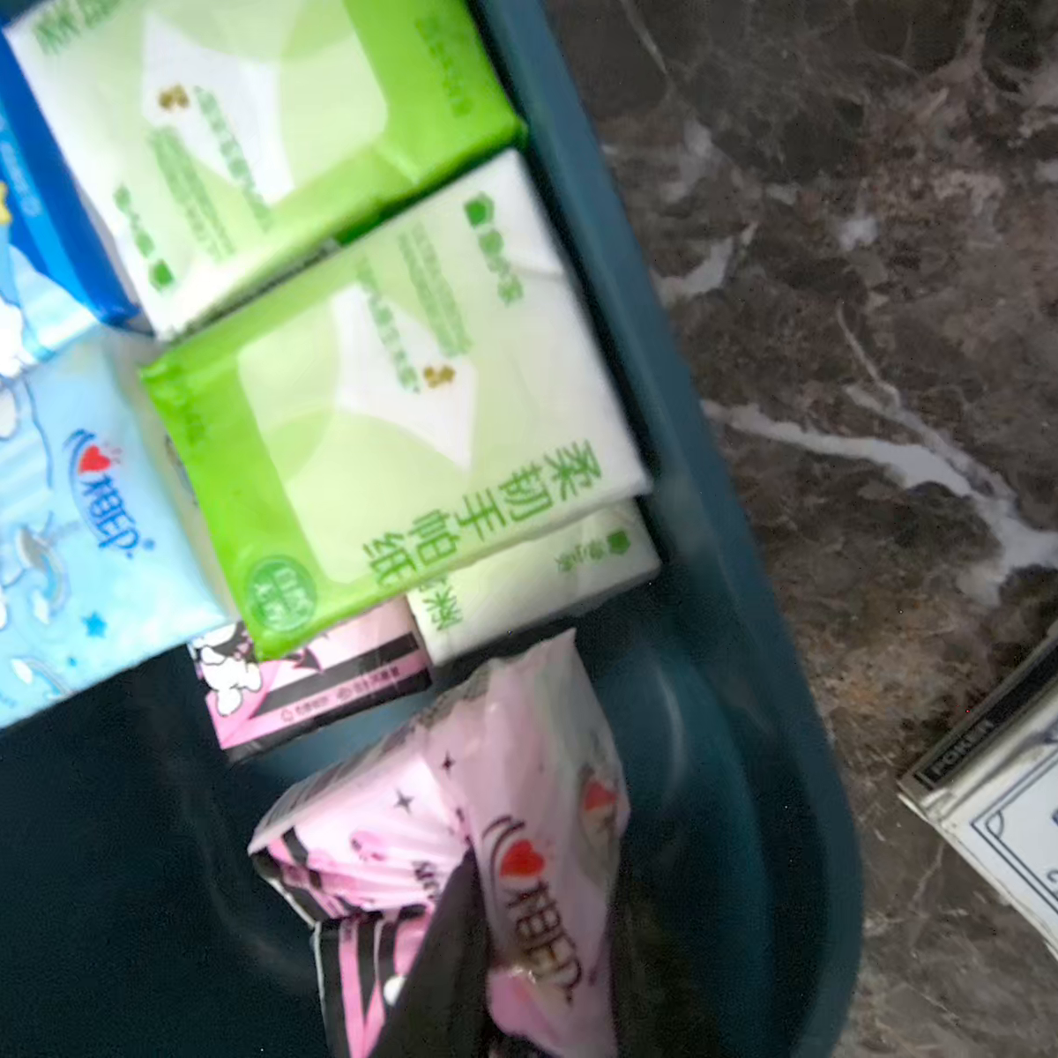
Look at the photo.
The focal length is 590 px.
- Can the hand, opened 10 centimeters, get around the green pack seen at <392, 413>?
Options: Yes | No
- Yes
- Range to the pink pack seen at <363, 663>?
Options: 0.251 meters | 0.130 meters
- 0.130 meters
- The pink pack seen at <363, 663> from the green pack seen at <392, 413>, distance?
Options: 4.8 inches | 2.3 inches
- 2.3 inches
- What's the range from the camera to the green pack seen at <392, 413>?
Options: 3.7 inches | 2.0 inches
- 3.7 inches
